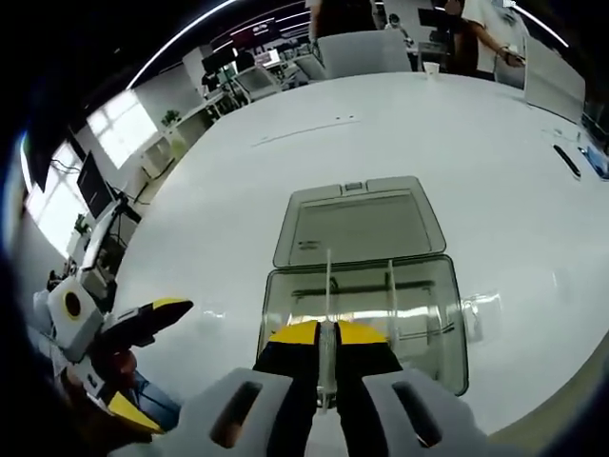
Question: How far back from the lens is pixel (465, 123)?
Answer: 0.32m.

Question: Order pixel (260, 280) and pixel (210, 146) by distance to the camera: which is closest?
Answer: Pixel (260, 280).

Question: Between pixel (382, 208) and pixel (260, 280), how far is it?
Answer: 0.17m.

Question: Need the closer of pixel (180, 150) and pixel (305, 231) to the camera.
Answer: Pixel (305, 231).

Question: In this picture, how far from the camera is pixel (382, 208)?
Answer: 0.23m.

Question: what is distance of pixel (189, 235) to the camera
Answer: 0.34m.

